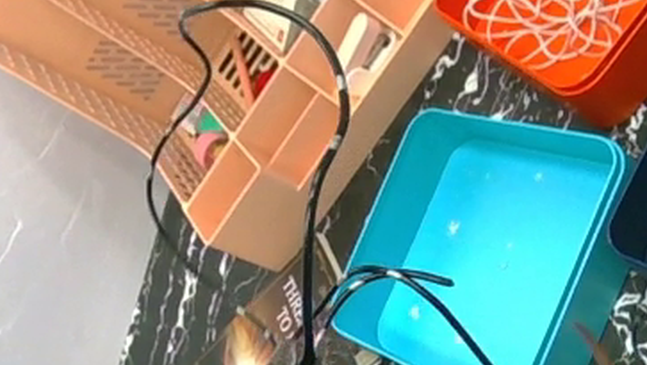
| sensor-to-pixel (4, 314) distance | 84 centimeters |
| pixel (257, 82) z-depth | 82 centimeters |
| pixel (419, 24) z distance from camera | 66 centimeters |
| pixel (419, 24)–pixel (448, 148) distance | 12 centimeters |
